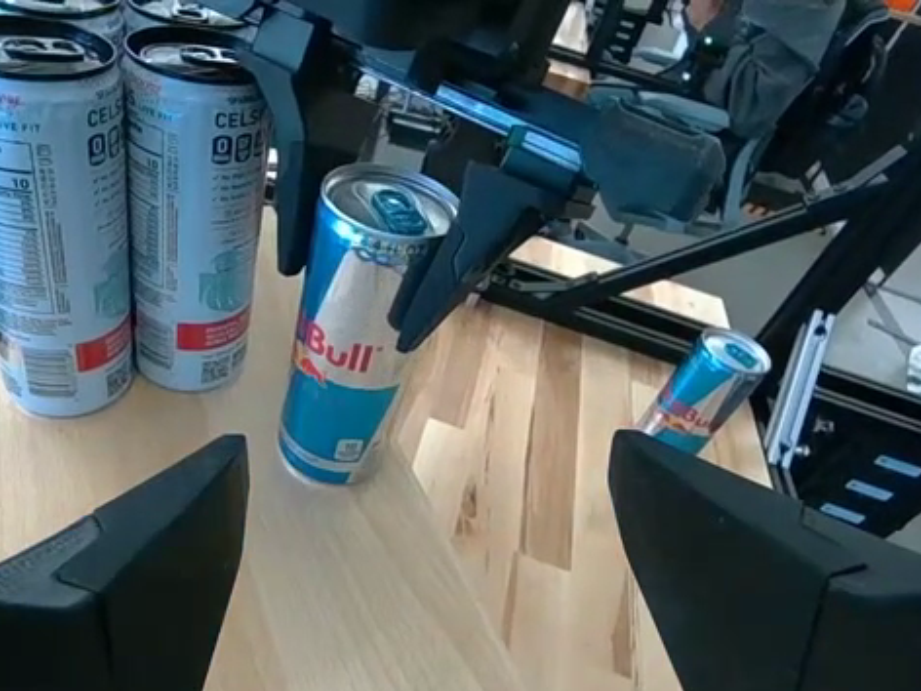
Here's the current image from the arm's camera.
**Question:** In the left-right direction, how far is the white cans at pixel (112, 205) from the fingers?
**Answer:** left by 10.3 centimeters

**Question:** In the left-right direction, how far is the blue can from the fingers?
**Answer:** left by 1.7 centimeters

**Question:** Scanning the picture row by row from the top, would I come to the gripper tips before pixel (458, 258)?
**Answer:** no

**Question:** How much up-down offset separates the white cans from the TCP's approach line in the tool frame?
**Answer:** up by 2.9 centimeters

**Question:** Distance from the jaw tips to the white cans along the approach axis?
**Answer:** 13.5 centimeters

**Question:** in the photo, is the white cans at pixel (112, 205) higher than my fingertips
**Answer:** yes

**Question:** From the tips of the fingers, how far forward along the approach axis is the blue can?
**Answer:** 12.6 centimeters

